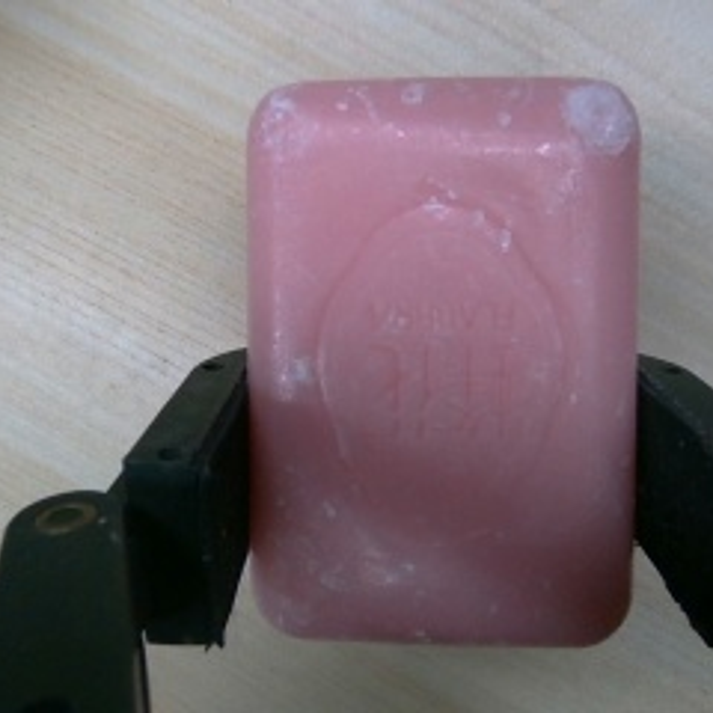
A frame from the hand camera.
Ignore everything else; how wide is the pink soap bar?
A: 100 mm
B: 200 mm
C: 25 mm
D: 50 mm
D
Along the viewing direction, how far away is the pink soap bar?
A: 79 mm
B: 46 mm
A
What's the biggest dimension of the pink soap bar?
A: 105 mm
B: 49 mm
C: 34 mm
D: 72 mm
D
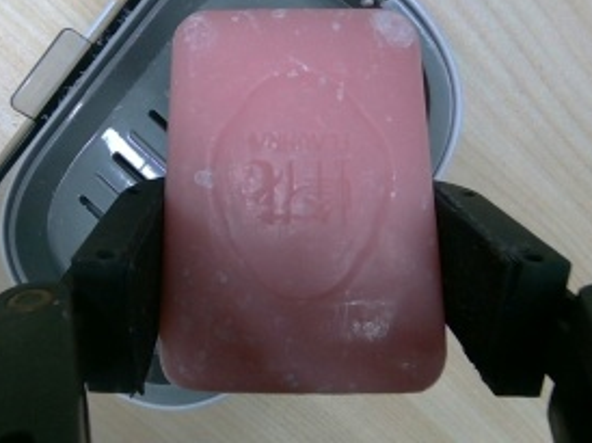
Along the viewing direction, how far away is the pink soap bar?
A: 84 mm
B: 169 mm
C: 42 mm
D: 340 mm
A
